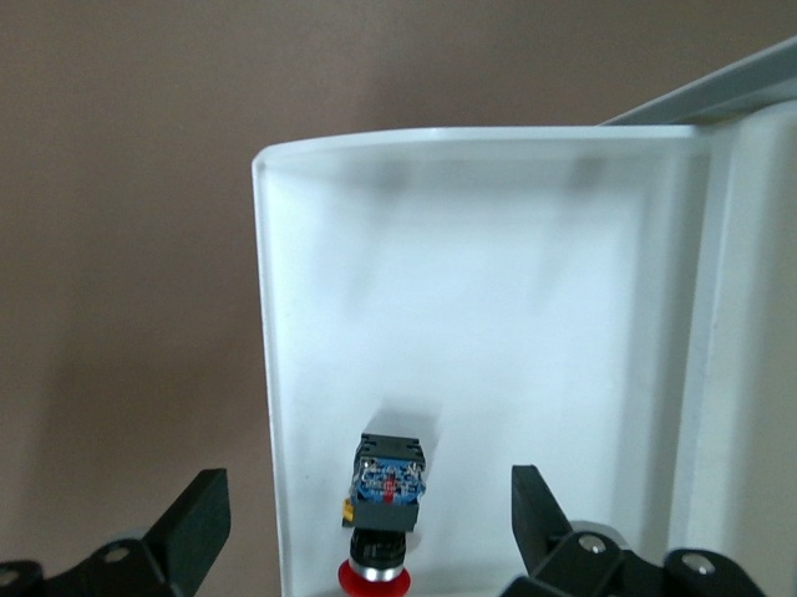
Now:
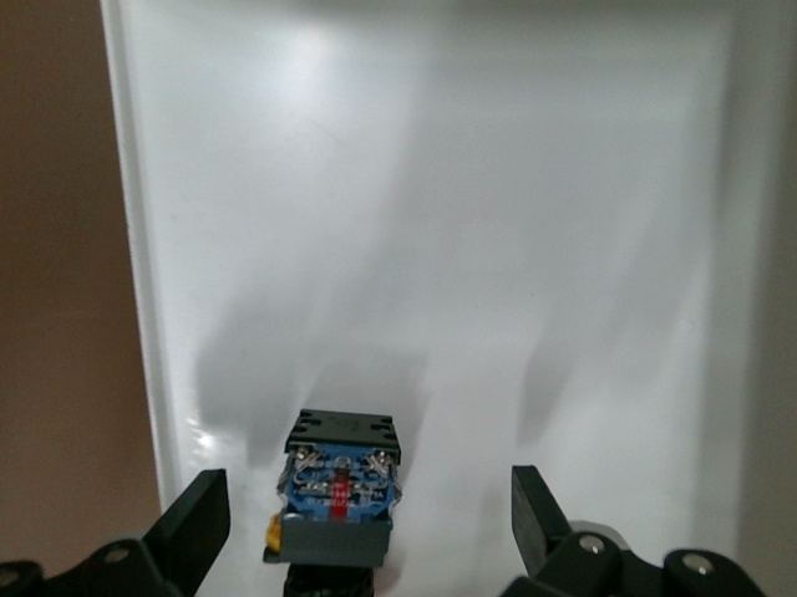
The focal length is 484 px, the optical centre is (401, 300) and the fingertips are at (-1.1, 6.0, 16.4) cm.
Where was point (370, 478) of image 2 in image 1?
[407, 479]
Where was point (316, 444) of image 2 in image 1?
[376, 458]
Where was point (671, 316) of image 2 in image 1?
[603, 379]
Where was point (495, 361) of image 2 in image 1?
[487, 406]
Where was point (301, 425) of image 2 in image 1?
[365, 446]
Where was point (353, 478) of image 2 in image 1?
[397, 479]
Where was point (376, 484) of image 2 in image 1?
[411, 483]
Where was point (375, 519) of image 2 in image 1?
[409, 503]
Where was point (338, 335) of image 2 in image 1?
[386, 388]
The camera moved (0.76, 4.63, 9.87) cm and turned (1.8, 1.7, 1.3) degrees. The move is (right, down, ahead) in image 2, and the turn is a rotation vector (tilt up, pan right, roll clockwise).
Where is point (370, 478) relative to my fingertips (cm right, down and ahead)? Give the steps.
In image 1: (407, 479)
Lens distortion: small
With the camera's turn undone = (407, 479) rotated by (-1.8, -1.7, -1.3) degrees = (397, 496)
Shift in x = 397 - 370 = 27 px
Pixels from centre = 397 - 401 = -4 px
Depth = (focal length * move right - pixels from centre * move ahead) / shift = (484 * 0.76 - (-4) * 9.87) / 27 = (367.84 - (-39.48)) / 27 = 407.32 / 27 = 15.1 cm
Right of the camera = (x - centre x) * depth / focal length = (370 - 401) * 15.1 / 484 = -1.0 cm
Down from the camera = (y - centre y) * depth / focal length = (478 - 300) * 15.1 / 484 = 5.6 cm
Offset = (right, down, depth) - fingertips = (-1.0, 5.6, 15.1) - (-1.1, 6.0, 16.4) = (0.1, -0.4, -1.3) cm
Between the fingers? yes
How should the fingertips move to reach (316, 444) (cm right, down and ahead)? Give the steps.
In image 1: (376, 458)
Lens distortion: small
With the camera's turn undone = (376, 458) rotated by (-1.8, -1.7, -1.3) degrees = (365, 476)
Shift in x = 365 - 316 = 49 px
Pixels from centre = 365 - 401 = -36 px
Depth = (focal length * move right - pixels from centre * move ahead) / shift = (484 * 0.76 - (-36) * 9.87) / 49 = (367.84 - (-355.32)) / 49 = 723.16 / 49 = 14.8 cm
Right of the camera = (x - centre x) * depth / focal length = (316 - 401) * 14.8 / 484 = -2.6 cm
Down from the camera = (y - centre y) * depth / focal length = (444 - 300) * 14.8 / 484 = 4.4 cm
Offset = (right, down, depth) - fingertips = (-2.6, 4.4, 14.8) - (-1.1, 6.0, 16.4) = (-1.5, -1.6, -1.6) cm
Between the fingers? maybe
